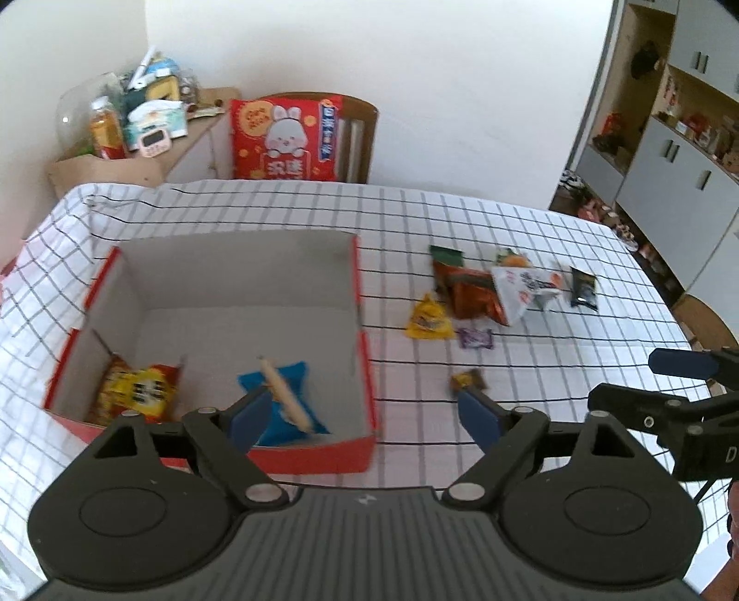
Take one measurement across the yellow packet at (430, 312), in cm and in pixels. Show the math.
Actual size ≈ 5.4 cm
Edge pixels: (430, 292), (430, 340)
Size in pixels = 340 − 292 = 48 px
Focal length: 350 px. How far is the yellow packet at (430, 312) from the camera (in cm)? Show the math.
Distance = focal length × actual size / size in pixels = 350 × 5.4 / 48 = 39.4 cm
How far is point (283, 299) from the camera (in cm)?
39.8
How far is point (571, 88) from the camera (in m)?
0.916
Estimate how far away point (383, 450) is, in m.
0.305
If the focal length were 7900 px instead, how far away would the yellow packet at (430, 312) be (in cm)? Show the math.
Distance = focal length × actual size / size in pixels = 7900 × 5.4 / 48 = 888.8 cm
